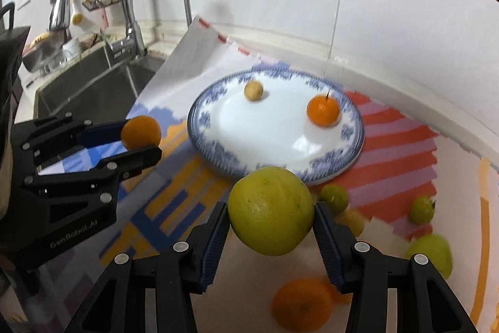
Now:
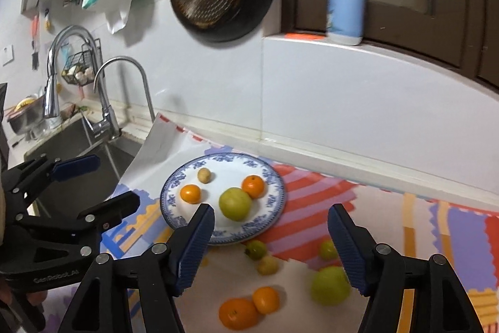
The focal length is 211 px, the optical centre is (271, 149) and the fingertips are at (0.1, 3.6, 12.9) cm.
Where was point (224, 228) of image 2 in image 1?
[282, 163]
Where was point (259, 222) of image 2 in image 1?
[334, 160]
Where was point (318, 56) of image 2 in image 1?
out of view
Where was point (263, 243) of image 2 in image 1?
[342, 189]
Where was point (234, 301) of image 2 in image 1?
[301, 285]
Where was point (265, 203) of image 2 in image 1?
[339, 135]
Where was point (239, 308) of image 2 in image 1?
[311, 299]
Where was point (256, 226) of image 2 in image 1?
[329, 164]
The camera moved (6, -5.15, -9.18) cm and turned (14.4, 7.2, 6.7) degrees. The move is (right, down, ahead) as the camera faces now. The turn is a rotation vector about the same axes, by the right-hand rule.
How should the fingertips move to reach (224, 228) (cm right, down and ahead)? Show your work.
Same point in image 1: (282, 163)
Lens distortion: too large to triangulate
Depth ≈ 29.3 cm
Right of the camera ≈ -7.0 cm
Down from the camera ≈ 11.7 cm
From the fingertips = (right, down, depth) - fingertips = (-7.0, 11.7, 29.3) - (0.1, 3.6, 12.9) = (-7.1, 8.1, 16.4) cm
Is that point where the fingertips would close? no
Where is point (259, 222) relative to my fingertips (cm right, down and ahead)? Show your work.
Same point in image 1: (334, 160)
Lens distortion: small
Corrected for the turn = (334, 160) rotated by (-14.4, -7.2, -6.7) degrees = (312, 208)
Parallax in x = 312 - 259 = 53 px
Pixels from centre = 312 - 271 = 41 px
Depth = (focal length * move right - pixels from centre * move ahead) / parallax = (211 * 6 - 41 * (-9.18)) / 53 = (1266 - (-376.38)) / 53 = 1642.38 / 53 = 31.0 cm
Right of the camera ≈ -1.7 cm
Down from the camera ≈ 11.2 cm
From the fingertips = (right, down, depth) - fingertips = (-1.7, 11.2, 31.0) - (0.1, 3.6, 12.9) = (-1.8, 7.6, 18.1) cm
Is that point where the fingertips would close? no
